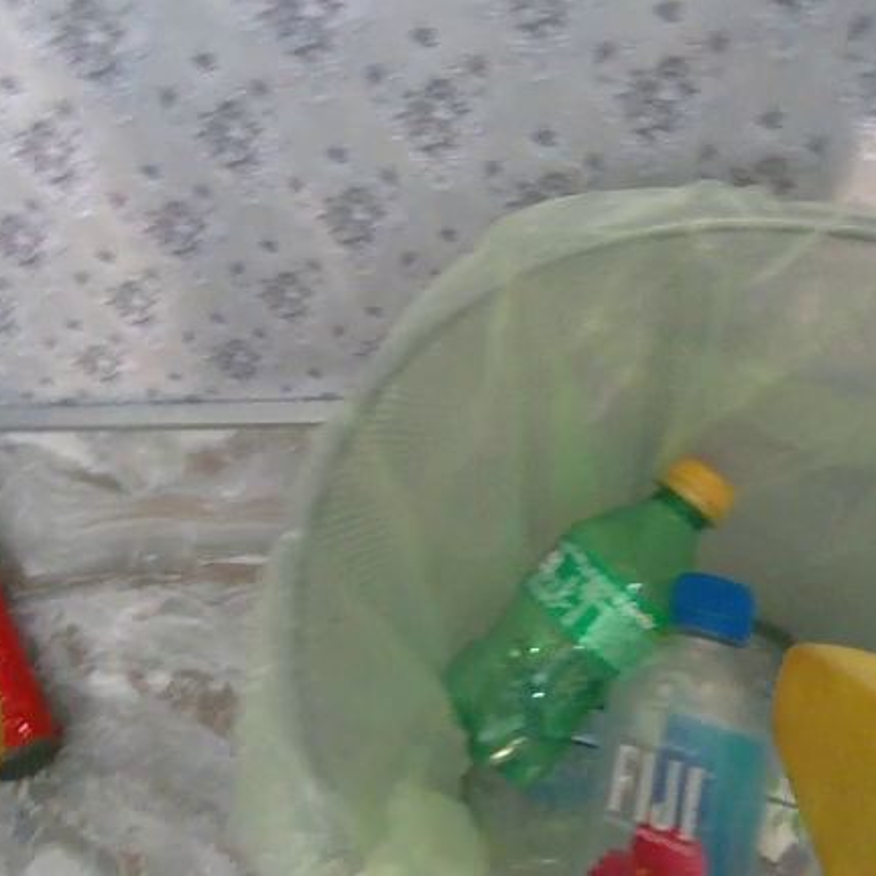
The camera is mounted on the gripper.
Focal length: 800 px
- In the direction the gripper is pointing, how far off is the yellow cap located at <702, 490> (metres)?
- 0.225 metres.
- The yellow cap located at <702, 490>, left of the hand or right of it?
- Right.
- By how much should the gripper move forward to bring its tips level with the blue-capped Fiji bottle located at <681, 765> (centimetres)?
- 13.0 centimetres.
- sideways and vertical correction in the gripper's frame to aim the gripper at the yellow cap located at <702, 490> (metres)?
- Right by 0.142 metres / down by 0.116 metres.
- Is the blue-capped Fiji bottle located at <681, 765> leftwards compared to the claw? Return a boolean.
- False
